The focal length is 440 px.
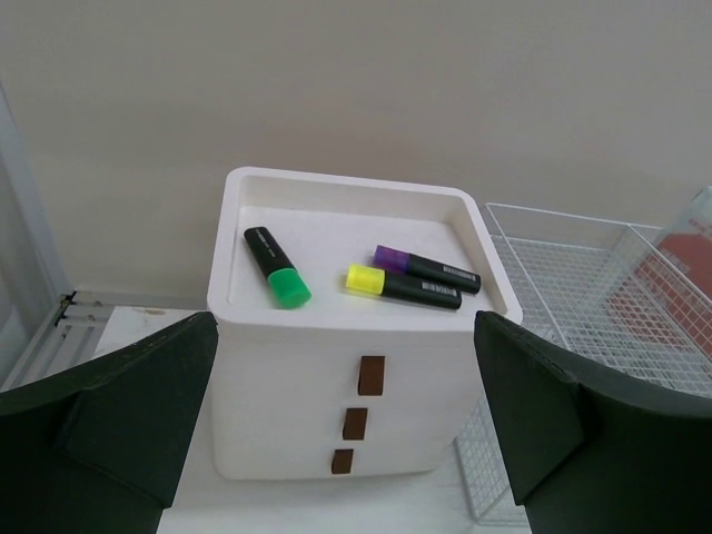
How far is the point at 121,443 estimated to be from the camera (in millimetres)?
92

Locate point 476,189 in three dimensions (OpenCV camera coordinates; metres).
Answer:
(0.164, -0.117, 0.608)

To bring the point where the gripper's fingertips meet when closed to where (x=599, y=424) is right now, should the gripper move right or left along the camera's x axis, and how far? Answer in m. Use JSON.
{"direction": "right", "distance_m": 0.046}

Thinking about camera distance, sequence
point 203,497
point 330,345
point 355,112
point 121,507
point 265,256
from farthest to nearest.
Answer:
point 355,112 > point 203,497 > point 265,256 > point 330,345 > point 121,507

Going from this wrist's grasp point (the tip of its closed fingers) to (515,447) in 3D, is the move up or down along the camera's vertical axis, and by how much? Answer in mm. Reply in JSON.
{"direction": "down", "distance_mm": 29}

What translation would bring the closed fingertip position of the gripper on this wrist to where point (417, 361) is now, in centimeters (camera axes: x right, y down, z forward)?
(5.6, 6.0, 22.7)

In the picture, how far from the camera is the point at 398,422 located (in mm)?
437

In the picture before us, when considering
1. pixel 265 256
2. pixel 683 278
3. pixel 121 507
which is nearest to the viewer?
pixel 121 507

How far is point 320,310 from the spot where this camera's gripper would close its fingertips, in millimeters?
211

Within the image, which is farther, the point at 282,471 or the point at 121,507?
the point at 282,471

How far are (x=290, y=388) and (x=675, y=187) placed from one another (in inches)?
24.62

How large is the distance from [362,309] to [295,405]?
11.1cm

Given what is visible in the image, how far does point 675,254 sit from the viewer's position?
58.6 cm

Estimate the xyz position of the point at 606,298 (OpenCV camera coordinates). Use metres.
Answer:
(0.378, 0.039, 0.659)

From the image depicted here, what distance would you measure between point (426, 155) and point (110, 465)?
0.54m

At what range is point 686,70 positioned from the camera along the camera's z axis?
0.53 m

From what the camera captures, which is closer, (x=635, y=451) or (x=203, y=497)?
(x=635, y=451)

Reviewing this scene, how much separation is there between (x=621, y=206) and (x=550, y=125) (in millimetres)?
194

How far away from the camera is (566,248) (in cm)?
62.3

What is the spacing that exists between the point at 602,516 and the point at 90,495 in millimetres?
94

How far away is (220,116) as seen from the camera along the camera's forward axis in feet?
1.69

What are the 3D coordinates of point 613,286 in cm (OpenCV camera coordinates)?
(38.2, 2.0, 64.8)

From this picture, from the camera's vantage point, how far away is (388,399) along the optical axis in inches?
16.05

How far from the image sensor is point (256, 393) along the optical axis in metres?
0.38

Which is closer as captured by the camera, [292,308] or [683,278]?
[292,308]

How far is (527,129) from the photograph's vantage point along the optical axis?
0.56 metres

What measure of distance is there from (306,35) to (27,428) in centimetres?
48.8
